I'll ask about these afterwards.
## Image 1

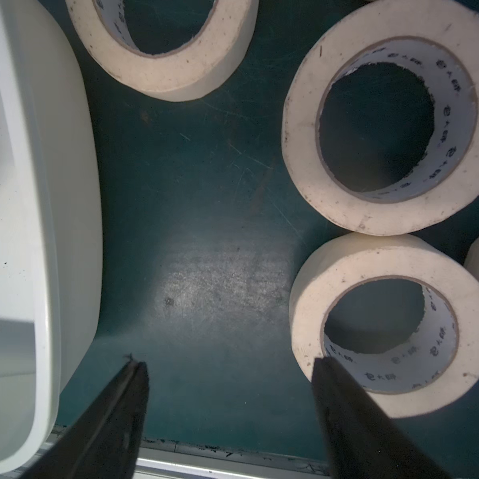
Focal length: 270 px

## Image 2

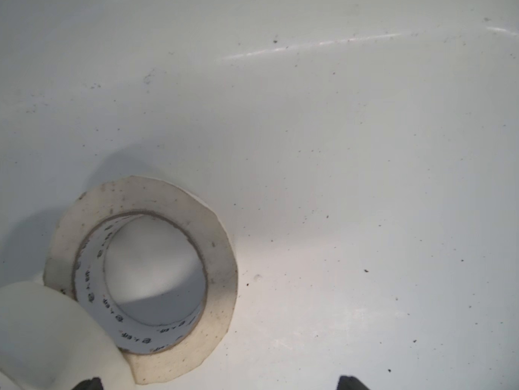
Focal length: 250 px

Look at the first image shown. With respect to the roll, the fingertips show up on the left side of the frame.
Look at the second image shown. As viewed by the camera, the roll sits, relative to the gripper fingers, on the left.
